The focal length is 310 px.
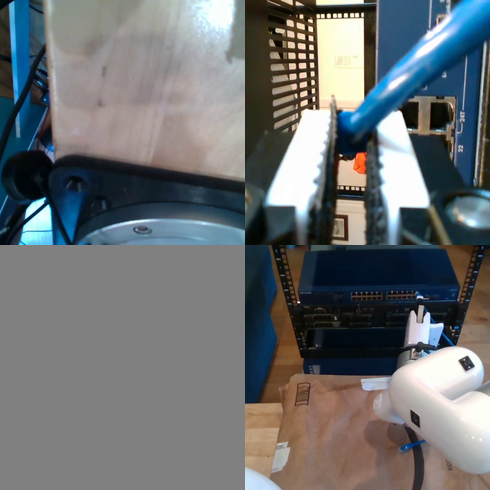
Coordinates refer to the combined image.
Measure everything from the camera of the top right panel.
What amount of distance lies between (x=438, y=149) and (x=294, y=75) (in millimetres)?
392

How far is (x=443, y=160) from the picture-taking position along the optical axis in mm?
82

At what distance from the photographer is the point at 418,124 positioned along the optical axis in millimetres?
146

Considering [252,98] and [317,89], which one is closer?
[252,98]

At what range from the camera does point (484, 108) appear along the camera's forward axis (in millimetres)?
128

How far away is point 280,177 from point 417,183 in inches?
1.26

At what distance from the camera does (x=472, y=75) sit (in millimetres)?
134

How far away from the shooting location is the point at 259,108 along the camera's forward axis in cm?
35.2

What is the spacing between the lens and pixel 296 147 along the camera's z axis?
85mm

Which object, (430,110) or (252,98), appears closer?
(430,110)

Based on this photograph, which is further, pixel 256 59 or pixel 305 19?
pixel 305 19

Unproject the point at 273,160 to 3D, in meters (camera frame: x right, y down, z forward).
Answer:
(-0.024, 0.010, 0.079)

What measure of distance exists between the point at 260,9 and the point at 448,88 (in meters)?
0.28

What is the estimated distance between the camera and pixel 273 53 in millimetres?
378

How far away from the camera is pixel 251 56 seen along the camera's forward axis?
13.04 inches

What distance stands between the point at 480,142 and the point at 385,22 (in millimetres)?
65

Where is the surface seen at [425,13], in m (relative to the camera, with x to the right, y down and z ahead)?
(0.024, -0.046, 0.133)
